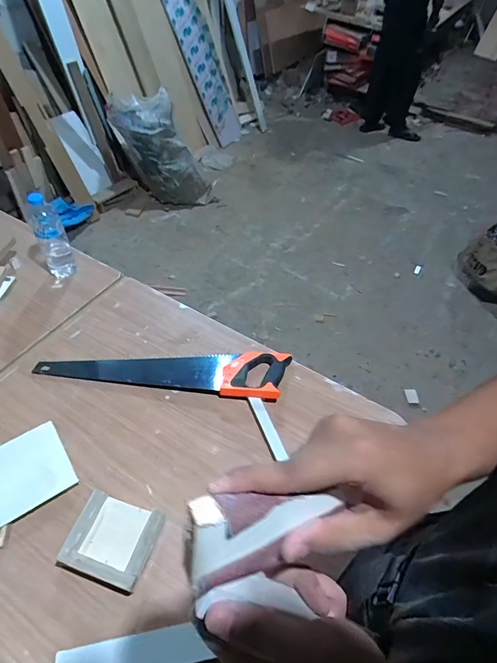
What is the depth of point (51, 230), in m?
0.899
